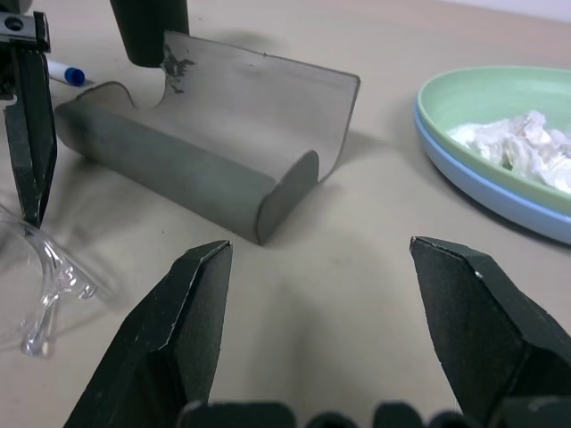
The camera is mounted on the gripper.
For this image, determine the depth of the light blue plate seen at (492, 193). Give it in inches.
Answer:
6.5
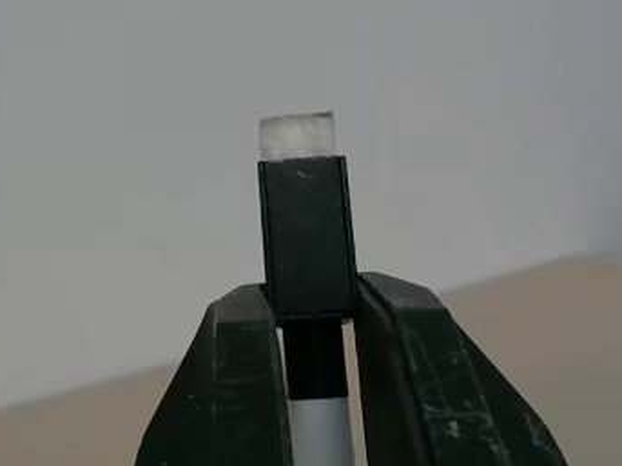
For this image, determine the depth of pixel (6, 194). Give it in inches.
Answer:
20.8
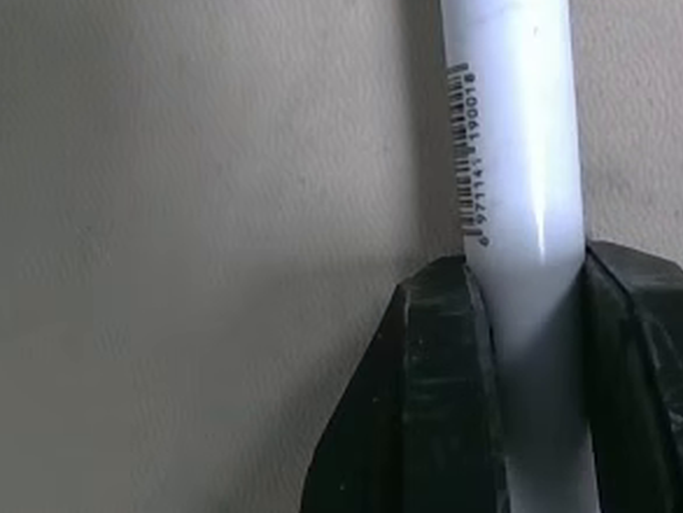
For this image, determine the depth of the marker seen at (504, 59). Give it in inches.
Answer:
3.7
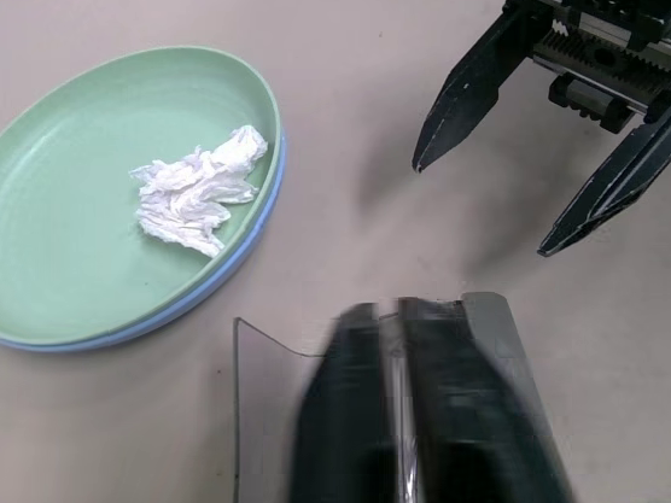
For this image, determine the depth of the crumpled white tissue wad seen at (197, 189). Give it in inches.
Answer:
9.1
